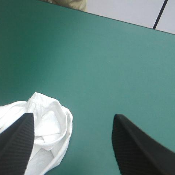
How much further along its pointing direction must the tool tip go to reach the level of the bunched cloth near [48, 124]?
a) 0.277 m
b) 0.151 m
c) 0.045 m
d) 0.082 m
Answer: b) 0.151 m
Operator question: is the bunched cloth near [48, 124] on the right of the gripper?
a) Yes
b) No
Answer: b) No
